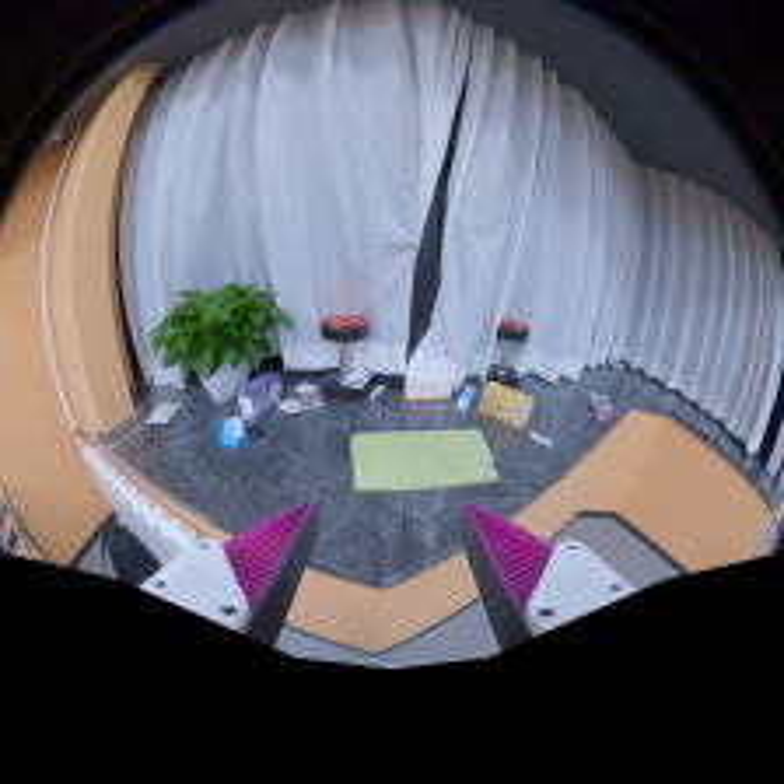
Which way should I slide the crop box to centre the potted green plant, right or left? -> left
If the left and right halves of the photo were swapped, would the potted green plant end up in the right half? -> yes
